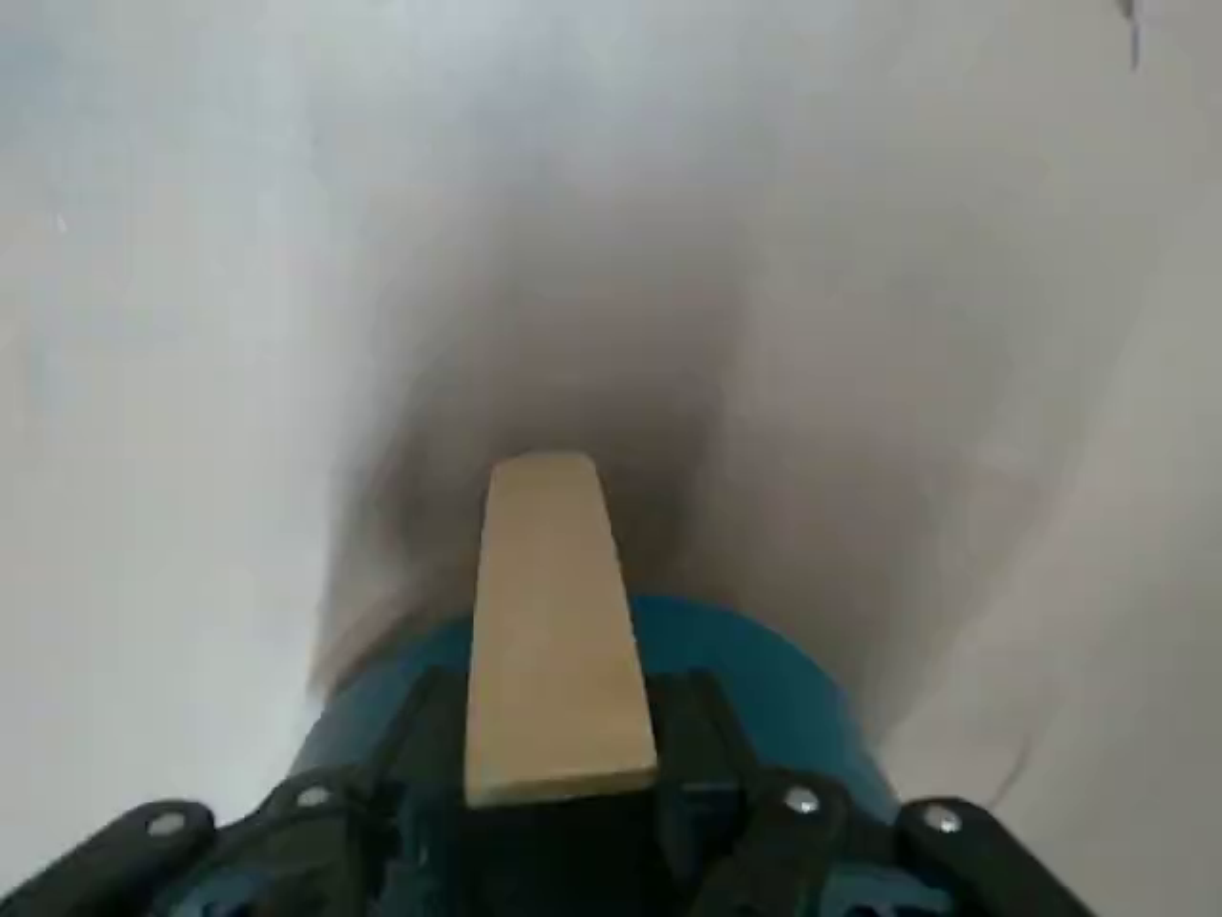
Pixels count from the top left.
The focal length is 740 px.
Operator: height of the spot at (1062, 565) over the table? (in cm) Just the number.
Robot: 0
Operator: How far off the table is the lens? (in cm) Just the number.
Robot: 23
